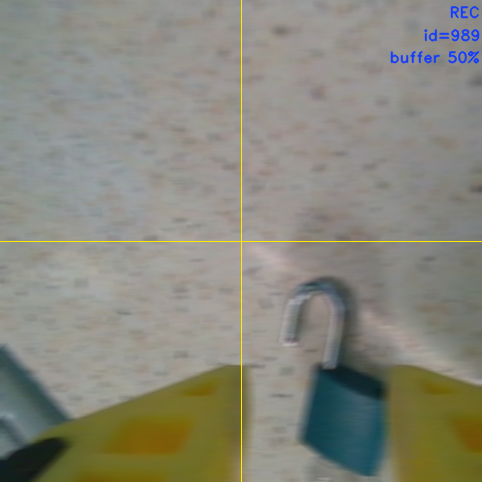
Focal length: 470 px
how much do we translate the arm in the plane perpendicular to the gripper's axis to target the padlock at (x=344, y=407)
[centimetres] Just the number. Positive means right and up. (0.8, -3.4)
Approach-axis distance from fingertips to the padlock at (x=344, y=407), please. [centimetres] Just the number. 2.5
